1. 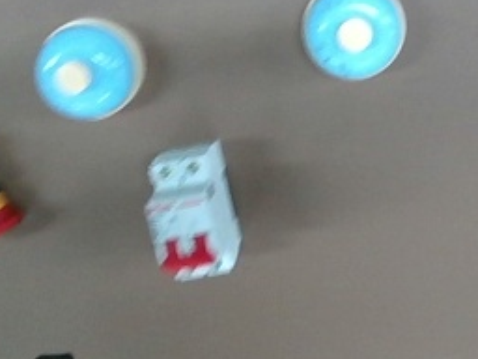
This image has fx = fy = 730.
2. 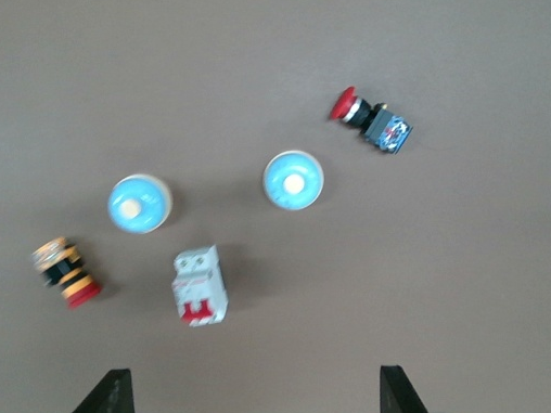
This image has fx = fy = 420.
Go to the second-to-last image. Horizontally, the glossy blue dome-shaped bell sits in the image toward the left.
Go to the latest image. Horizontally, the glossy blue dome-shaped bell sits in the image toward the left.
